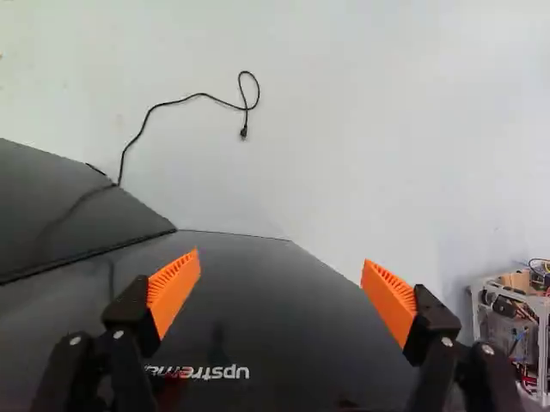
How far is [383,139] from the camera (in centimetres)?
98.8

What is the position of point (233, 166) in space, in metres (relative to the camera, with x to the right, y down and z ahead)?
(-0.214, -0.213, 0.865)

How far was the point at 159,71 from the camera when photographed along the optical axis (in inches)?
31.93

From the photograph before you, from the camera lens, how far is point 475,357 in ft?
0.319

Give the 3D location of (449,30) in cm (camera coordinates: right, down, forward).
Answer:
(85.3, -96.9, 102.0)

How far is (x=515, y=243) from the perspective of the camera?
116.7 cm

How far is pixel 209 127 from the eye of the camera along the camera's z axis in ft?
2.775

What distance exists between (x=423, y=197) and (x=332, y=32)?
0.902m

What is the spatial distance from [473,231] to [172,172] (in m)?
1.527

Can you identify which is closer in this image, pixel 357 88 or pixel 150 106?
pixel 150 106

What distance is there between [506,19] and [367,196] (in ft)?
4.481

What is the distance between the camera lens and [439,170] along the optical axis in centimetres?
104.9

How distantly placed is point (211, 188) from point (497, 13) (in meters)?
1.843

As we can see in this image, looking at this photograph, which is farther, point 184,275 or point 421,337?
point 184,275

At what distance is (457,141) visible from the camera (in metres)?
1.056

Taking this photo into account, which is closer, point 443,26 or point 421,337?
point 421,337

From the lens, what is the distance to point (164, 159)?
821mm
